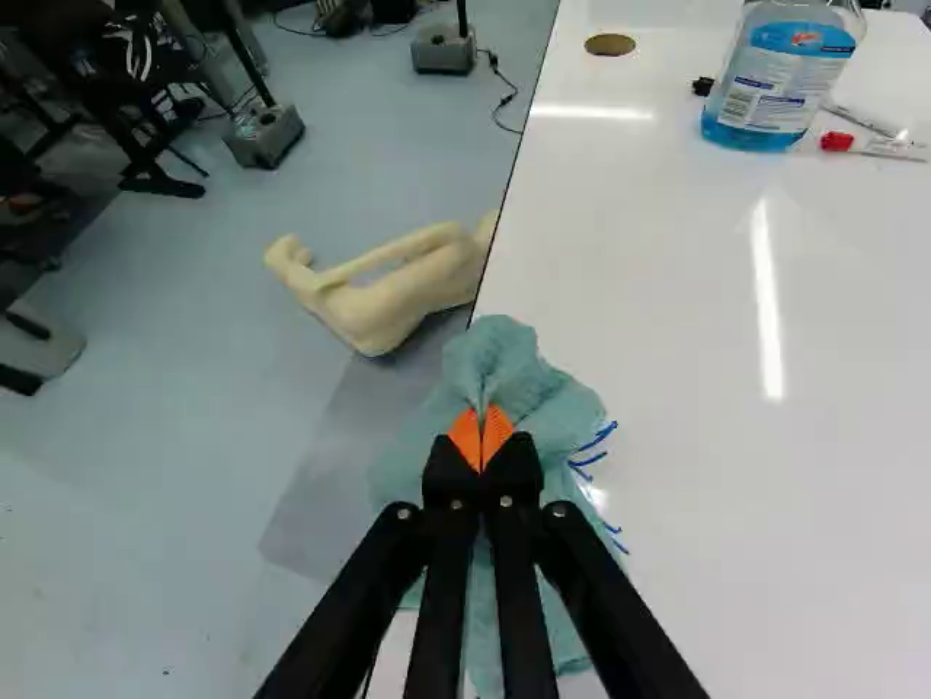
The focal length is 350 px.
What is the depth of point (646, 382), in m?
0.267
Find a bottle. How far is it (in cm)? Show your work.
Pixel: (783, 73)
Opposite edges: (731, 50), (828, 91)
Size in pixels = √((828 − 731)² + (91 − 50)²) = 105 px
Real size ≈ 10.2 cm
Distance = focal length × real size / size in pixels = 350 × 10.2 / 105 = 34.0 cm
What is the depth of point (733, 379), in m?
0.263
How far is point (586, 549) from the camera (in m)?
0.109
